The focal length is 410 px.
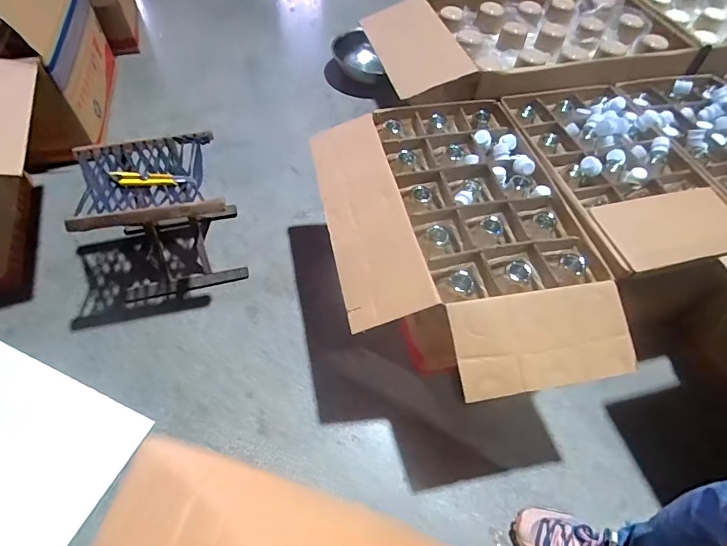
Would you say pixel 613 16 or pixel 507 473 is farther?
pixel 613 16

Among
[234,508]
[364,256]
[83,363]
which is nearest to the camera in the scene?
[234,508]

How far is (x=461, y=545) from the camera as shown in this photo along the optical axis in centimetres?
84.6

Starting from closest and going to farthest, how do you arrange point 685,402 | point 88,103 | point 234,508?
point 234,508 < point 685,402 < point 88,103

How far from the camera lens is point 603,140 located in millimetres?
1049

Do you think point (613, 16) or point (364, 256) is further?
point (613, 16)

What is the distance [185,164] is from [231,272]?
314mm

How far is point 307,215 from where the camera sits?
1.330 metres

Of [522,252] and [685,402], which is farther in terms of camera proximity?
[685,402]

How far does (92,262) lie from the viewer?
46.51 inches

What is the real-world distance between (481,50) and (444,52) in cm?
10.9

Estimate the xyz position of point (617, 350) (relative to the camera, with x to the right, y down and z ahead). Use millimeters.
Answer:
(470, 144, 766)

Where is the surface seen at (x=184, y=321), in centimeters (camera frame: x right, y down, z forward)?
(-46.9, 12.8, 108.5)

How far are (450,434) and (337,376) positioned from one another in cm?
29.8

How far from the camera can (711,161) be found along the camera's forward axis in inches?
40.17

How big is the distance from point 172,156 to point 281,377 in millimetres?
611

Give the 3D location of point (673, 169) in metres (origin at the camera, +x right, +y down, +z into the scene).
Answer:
(0.754, -0.252, 1.003)

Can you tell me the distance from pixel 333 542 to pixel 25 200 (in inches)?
55.76

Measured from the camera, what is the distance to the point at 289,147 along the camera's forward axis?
5.080 feet

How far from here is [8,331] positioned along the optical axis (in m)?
1.045

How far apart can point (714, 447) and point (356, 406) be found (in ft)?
3.454

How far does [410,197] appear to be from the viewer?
0.930m

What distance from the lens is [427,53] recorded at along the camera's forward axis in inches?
48.28
